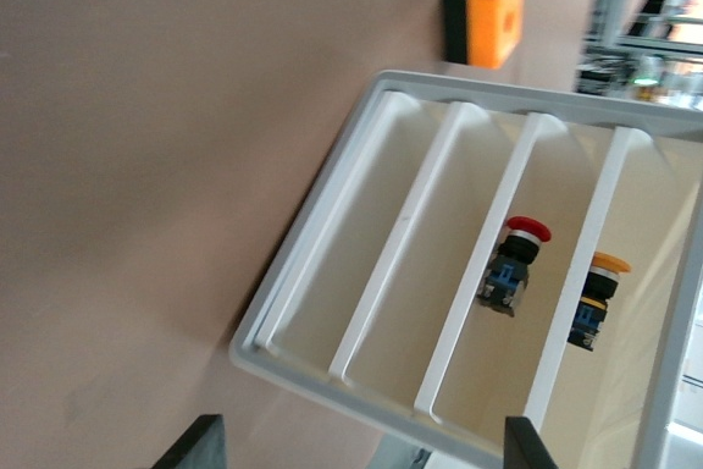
In the unaltered camera image, is the red-capped button seen at (514, 266) to the right or left of the gripper?
=> right
Does a leftward nudge carry the yellow-capped button seen at (596, 301) away from the centre or toward the centre of the image?
=> toward the centre
